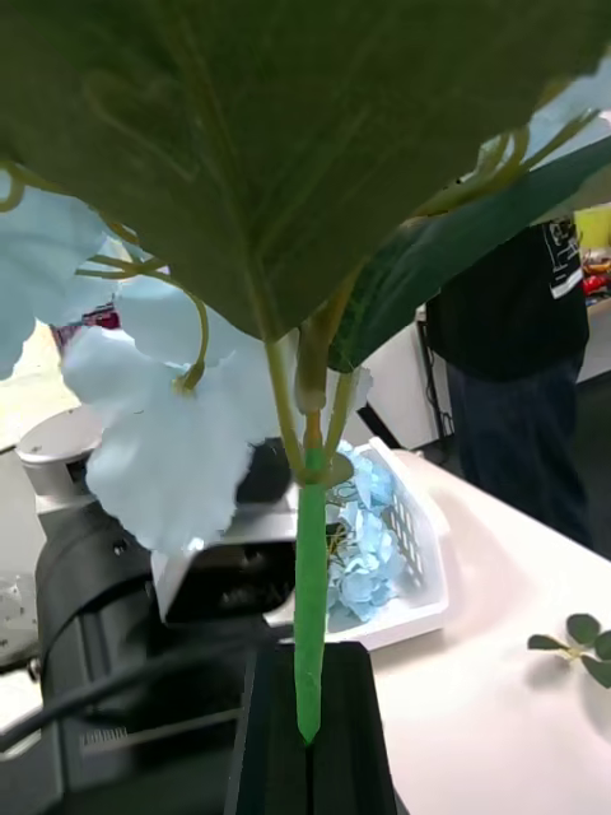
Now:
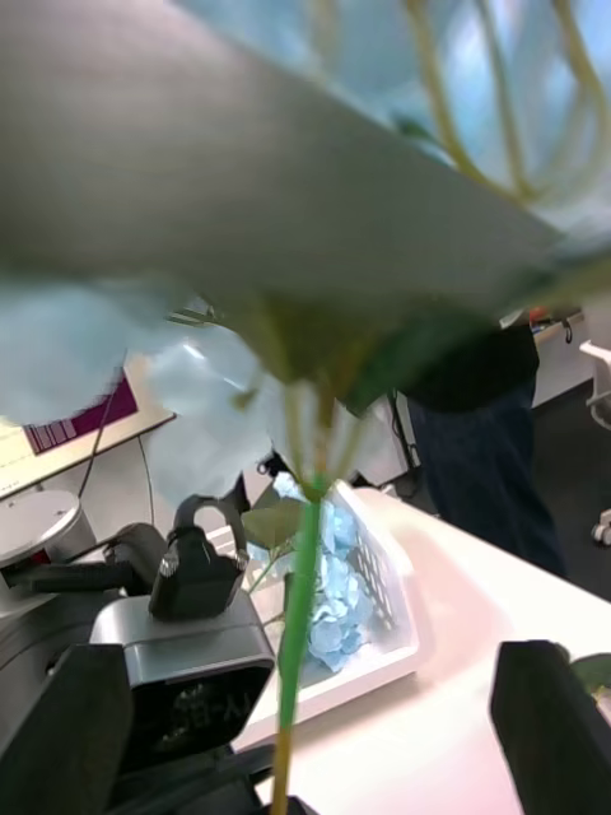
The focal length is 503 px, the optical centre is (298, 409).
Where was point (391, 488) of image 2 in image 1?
[421, 454]
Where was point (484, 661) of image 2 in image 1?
[511, 625]
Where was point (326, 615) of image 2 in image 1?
[358, 567]
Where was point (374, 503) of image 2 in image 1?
[412, 464]
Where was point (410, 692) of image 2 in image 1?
[433, 646]
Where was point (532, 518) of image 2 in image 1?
[566, 493]
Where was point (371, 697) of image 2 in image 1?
[396, 647]
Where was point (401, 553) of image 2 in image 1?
[438, 514]
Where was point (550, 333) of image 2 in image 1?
[604, 307]
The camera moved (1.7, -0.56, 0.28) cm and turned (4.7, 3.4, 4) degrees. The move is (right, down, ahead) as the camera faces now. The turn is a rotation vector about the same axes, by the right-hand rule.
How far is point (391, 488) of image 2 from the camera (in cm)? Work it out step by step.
Match in image 1: (421, 454)
Lens distortion: small
Without the rotation = (421, 454) rotated by (-4.7, -3.4, -4) degrees = (395, 487)
Disparity in x = 395 - 391 = 4 px, too small to triangulate
Depth by eye ≈ 233.5 cm
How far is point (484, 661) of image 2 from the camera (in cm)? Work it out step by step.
Match in image 1: (511, 625)
Lens distortion: small
Without the rotation = (511, 625) rotated by (-4.7, -3.4, -4) degrees = (500, 655)
Disparity in x = 500 - 484 = 16 px
Pixels from centre = 500 - 298 = 202 px
Depth = (focal length * move right - pixels from centre * move ahead) / disparity = (503 * 1.7 - 202 * 0.28) / 16 = (855.1 - 56.56) / 16 = 798.54 / 16 = 49.9 cm
